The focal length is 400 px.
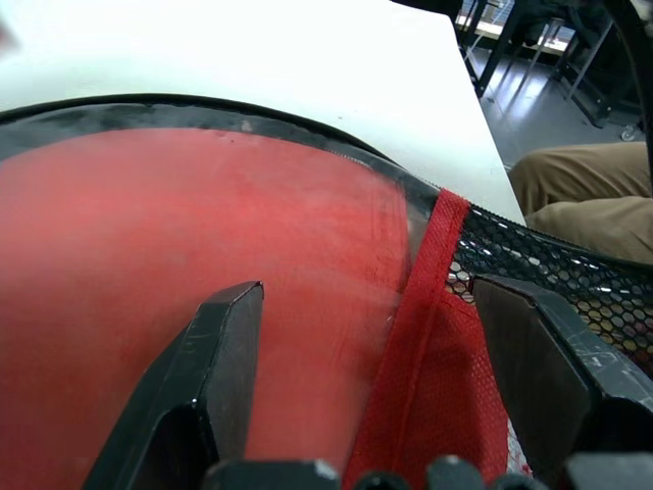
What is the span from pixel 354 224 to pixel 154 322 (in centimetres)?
7.0

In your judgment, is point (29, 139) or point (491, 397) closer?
point (491, 397)

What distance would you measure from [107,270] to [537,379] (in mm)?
109

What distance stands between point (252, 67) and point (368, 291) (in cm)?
18.9

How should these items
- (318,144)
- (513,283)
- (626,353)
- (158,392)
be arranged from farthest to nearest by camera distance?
1. (318,144)
2. (626,353)
3. (513,283)
4. (158,392)

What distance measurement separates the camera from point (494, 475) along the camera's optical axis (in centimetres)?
9.0

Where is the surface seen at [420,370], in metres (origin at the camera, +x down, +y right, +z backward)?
(0.033, 0.025, -0.106)

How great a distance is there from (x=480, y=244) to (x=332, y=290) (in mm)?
56

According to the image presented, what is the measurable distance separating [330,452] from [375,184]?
0.321ft

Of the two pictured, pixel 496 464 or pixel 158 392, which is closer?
pixel 158 392

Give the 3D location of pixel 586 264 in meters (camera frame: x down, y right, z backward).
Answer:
(0.006, 0.085, -0.129)

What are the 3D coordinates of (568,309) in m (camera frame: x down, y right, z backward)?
(0.012, 0.046, -0.075)

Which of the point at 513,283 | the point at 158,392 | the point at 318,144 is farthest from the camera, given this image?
the point at 318,144

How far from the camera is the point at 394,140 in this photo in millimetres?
223

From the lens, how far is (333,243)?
13.1 cm

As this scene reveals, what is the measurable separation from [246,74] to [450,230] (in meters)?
0.169

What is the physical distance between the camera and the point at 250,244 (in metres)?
0.127

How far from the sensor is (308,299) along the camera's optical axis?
0.115 m

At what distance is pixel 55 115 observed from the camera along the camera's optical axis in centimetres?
15.0

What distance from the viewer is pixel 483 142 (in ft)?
0.781

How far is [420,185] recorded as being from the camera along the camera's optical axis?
0.515 feet

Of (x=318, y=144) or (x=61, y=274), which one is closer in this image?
(x=61, y=274)

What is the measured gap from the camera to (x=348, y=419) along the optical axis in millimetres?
97
